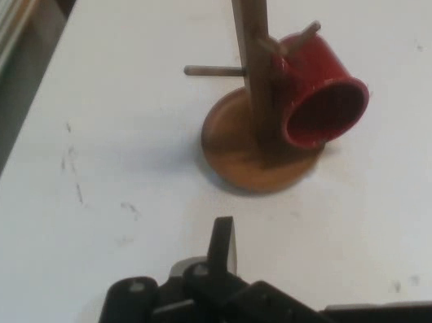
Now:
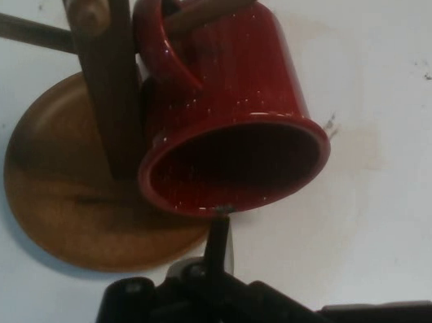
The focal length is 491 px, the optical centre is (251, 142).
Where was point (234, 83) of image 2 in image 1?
[315, 71]
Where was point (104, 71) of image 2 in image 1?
[259, 79]
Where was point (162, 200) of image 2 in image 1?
[292, 140]
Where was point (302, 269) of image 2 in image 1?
[372, 170]
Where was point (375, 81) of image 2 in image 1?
[389, 59]
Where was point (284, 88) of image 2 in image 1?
[339, 68]
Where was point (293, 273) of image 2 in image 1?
[368, 173]
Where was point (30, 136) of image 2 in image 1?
[209, 133]
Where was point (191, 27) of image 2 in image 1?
[292, 50]
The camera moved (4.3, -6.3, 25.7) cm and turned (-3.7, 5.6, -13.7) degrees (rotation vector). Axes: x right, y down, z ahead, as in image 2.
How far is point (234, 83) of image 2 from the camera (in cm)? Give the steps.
In image 1: (315, 71)
Lens distortion: small
With the camera's turn undone = (315, 71) rotated by (3.7, -5.6, 13.7) degrees = (286, 51)
Parallax in x = 286 - 234 = 52 px
Pixels from centre = 286 - 251 = 35 px
Depth = (focal length * move right - pixels from centre * move ahead) / parallax = (491 * 4.3 - 35 * 25.7) / 52 = (2111.3 - 899.5) / 52 = 1211.8 / 52 = 23.3 cm
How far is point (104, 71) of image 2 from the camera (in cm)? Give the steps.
In image 1: (259, 79)
Lens distortion: small
With the camera's turn undone = (259, 79) rotated by (3.7, -5.6, 13.7) degrees = (230, 45)
Parallax in x = 230 - 104 = 126 px
Pixels from centre = 230 - 251 = -21 px
Depth = (focal length * move right - pixels from centre * move ahead) / parallax = (491 * 4.3 - (-21) * 25.7) / 126 = (2111.3 - (-539.7)) / 126 = 2651 / 126 = 21.0 cm
